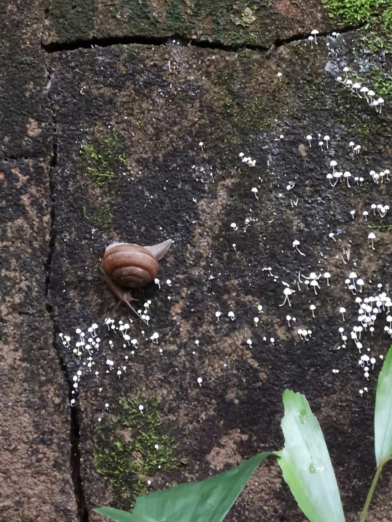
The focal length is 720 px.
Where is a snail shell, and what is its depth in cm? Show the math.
Position in the image: (131, 267)
Endpoints: (108, 284), (170, 239)
Span in pixels = √((170 − 108)² + (284 − 239)²) = 77 px
Physical span ≈ 4.2 cm
Distance = focal length × physical span ÷ span in pixels = 720 × 4.2 ÷ 77 = 39.3 cm
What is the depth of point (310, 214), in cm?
40.8
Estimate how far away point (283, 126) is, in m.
0.409
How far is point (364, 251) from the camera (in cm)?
40.7
